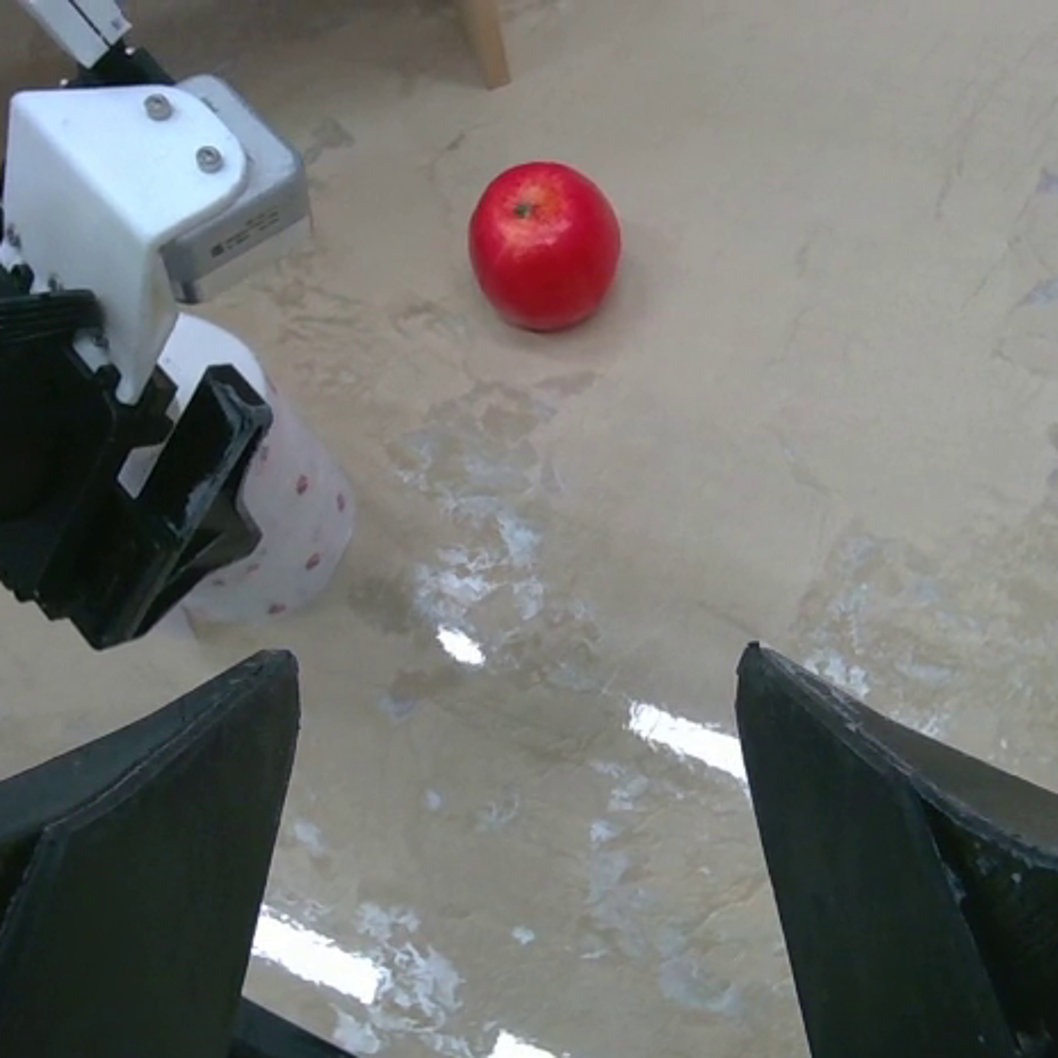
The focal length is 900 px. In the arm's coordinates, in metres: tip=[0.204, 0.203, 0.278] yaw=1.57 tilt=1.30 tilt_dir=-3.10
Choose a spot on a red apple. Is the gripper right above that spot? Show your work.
Red apple: at (541, 229)
Going straight down, the gripper lands at: (621, 849)
Offset right in the image ≈ -0.019 m
Offset up in the image ≈ 0.273 m
Image right, in the arm's axes = (cos(yaw), sin(yaw)) = (cos(1.57), sin(1.57)) = (0.001, 1.000)
Image up, in the arm's axes = (-sin(yaw), cos(yaw)) = (-1.000, 0.001)
Move = offset right × image right + offset up × image up = -0.019 × (0.001, 1.000) + 0.273 × (-1.000, 0.001) = (-0.273, -0.019) m
New position = tip + move = (0.204, 0.203) + (-0.273, -0.019) = (-0.069, 0.184) m
Distance to move = √((-0.273)² + (-0.019)²) = 0.274 m
Lined up (within 0.02 m)? 0.274 ≥ 0.02, so no
